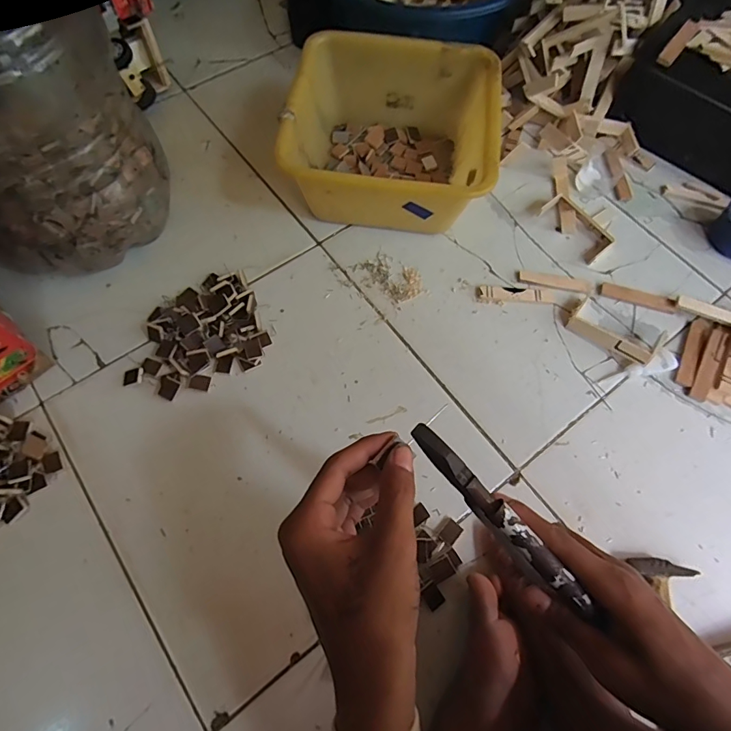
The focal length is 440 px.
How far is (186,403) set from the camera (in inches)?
20.38

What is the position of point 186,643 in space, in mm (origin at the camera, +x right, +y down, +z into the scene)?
(-175, 272, 434)

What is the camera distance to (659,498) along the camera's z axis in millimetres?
501

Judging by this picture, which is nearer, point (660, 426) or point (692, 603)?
point (692, 603)

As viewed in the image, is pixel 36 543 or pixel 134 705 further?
pixel 36 543

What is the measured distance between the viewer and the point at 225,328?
0.545 m

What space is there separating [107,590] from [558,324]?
1.974ft

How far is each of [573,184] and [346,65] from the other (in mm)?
376

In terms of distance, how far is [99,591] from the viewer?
1.462 feet

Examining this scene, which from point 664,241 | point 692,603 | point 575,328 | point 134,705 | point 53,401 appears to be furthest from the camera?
point 664,241

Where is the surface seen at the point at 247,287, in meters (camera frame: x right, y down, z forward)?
(-0.154, -0.102, 0.579)

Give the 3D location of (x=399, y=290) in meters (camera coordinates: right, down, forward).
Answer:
(0.045, -0.100, 0.594)

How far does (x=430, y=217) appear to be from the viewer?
57.8 cm

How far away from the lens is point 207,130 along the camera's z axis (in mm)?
700

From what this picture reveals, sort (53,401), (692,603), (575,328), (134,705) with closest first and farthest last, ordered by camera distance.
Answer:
(134,705) < (692,603) < (53,401) < (575,328)

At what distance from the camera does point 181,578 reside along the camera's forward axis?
1.488 ft

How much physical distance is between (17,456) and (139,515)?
0.483 feet

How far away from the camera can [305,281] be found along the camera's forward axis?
599 millimetres

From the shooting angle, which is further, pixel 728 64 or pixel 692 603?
pixel 728 64

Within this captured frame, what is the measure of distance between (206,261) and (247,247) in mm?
58

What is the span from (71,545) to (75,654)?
10.1 cm

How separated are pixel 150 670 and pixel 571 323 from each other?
606 mm

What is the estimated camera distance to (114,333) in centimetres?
55.5
